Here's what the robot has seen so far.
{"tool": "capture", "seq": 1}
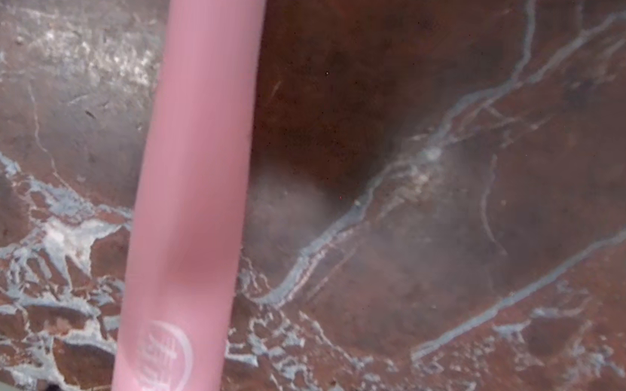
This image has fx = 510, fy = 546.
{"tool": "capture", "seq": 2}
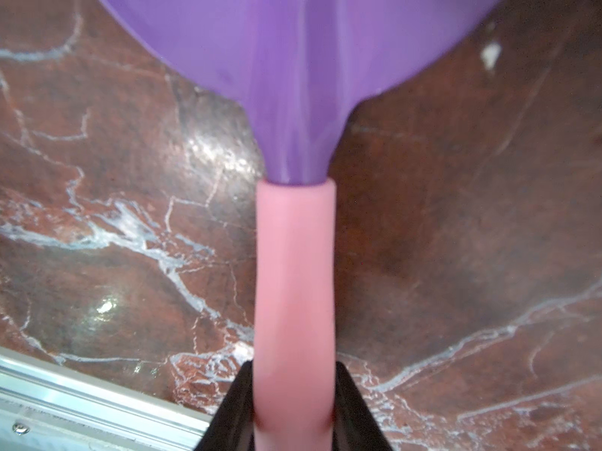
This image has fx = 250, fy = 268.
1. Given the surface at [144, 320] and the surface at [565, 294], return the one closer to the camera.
The surface at [565, 294]
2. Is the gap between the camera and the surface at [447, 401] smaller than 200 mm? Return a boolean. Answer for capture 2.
True
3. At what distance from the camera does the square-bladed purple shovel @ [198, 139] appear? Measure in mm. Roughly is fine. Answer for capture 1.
91 mm
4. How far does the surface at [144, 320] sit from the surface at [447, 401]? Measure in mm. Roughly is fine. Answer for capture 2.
131 mm
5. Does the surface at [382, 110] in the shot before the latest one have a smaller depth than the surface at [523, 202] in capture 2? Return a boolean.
False
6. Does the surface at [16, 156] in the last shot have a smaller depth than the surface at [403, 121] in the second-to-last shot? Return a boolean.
True
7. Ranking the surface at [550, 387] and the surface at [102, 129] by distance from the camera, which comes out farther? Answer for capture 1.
The surface at [550, 387]
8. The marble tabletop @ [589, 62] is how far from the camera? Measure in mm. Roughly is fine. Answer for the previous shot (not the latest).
108 mm
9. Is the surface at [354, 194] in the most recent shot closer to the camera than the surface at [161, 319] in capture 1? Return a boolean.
True
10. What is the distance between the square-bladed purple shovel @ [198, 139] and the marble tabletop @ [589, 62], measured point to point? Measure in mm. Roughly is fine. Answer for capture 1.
75 mm
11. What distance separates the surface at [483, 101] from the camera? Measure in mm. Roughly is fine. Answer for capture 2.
54 mm
